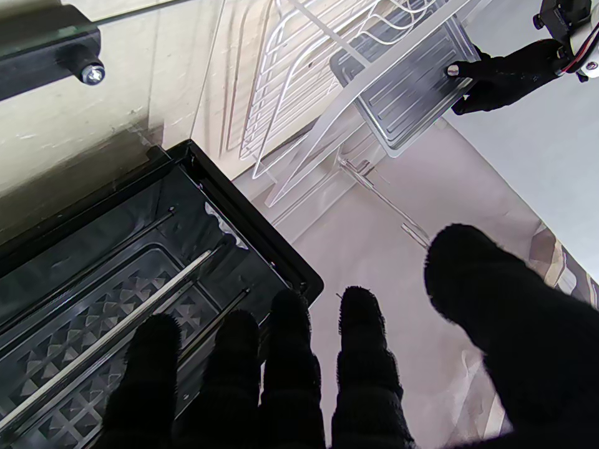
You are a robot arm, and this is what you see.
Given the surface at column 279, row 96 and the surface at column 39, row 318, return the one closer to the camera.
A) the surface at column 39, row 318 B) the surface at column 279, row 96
A
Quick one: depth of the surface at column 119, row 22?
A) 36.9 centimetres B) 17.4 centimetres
B
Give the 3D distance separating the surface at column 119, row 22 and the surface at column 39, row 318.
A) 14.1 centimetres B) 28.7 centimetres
B
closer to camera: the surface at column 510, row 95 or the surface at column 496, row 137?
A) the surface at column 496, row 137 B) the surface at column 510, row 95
B
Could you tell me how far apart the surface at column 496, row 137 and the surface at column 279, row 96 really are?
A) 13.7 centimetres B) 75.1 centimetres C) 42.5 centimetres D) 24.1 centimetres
B
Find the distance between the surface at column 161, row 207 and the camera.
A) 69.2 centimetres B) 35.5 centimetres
B
